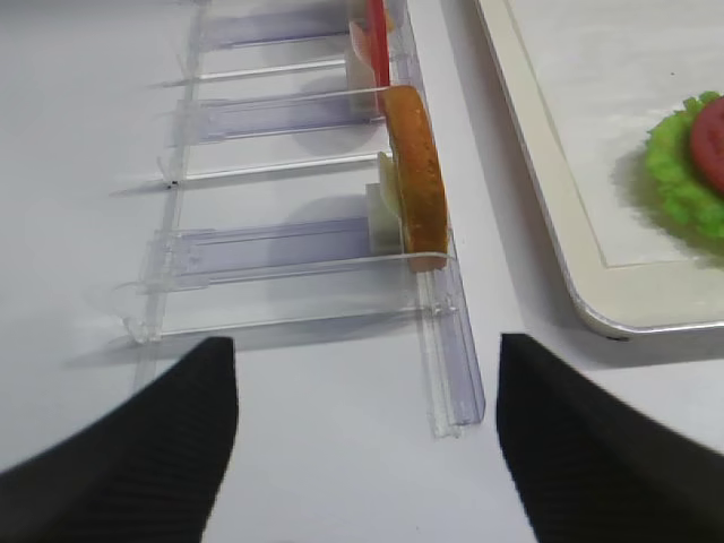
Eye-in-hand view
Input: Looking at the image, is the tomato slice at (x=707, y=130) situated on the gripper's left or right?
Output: I'd say right.
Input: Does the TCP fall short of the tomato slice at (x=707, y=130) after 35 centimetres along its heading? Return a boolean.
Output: false
